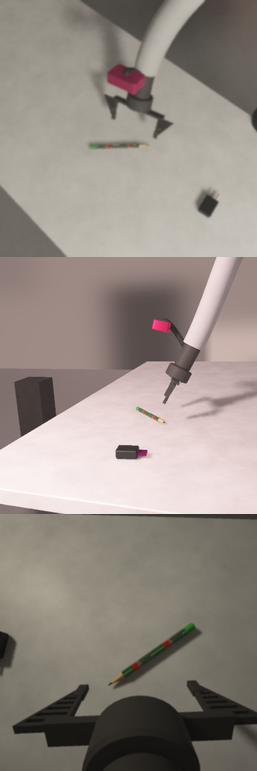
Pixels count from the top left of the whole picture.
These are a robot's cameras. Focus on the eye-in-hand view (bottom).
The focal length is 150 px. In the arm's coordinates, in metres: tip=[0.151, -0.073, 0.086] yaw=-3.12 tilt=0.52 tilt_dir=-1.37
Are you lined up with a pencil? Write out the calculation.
Pencil: at (154, 652)
Where the gripper would land: (141, 683)
Gap right in the image ~ 0.020 m
Gap up in the image ~ 0.041 m
Image right, in the arm's axes = (cos(yaw), sin(yaw)) = (cos(-3.12), sin(-3.12)) = (-1.000, -0.022)
Image up, in the arm's axes = (-sin(yaw), cos(yaw)) = (0.022, -1.000)
Move = gap right * image right + gap up * image up = 0.020 * (-1.000, -0.022) + 0.041 * (0.022, -1.000) = (-0.019, -0.041) m
New position = tip + move = (0.151, -0.073) + (-0.019, -0.041) = (0.132, -0.114) m
Distance to move = sqrt((-0.019)**2 + (-0.041)**2) = 0.045 m
Lined up (within 0.02 m)? 0.045 >= 0.02, so no
